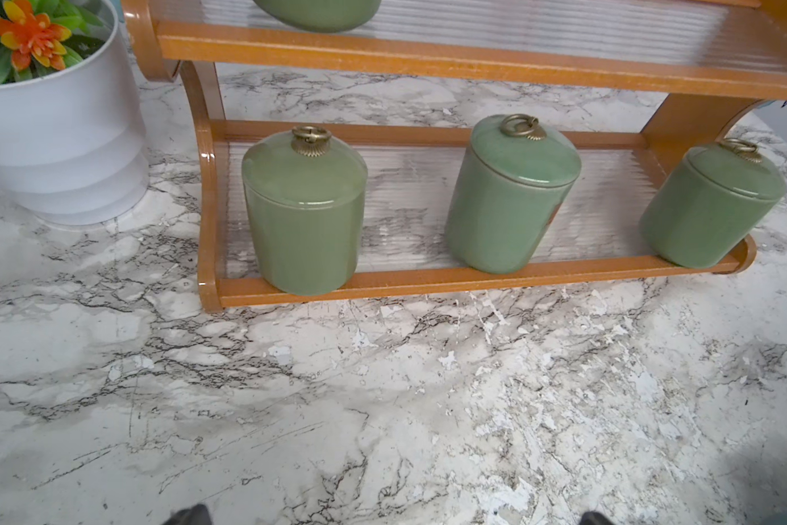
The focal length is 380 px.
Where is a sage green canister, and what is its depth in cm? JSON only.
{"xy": [723, 189], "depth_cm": 28.9}
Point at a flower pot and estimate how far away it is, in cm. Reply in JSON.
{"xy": [48, 137], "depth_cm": 22.8}
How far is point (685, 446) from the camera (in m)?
0.289
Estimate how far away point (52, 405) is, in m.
0.237
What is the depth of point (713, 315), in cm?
36.1
